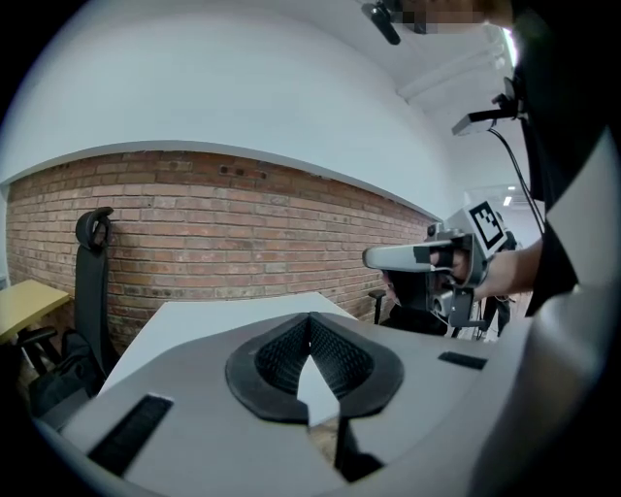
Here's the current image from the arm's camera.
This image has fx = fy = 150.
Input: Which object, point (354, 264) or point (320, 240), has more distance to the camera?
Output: point (354, 264)
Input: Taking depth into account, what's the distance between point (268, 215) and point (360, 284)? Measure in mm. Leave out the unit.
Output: 797
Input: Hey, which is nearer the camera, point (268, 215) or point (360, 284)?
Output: point (268, 215)
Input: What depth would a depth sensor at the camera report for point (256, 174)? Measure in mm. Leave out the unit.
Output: 638
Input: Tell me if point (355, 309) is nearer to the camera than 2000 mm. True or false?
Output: true
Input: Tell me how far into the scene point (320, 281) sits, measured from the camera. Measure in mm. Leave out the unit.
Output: 855
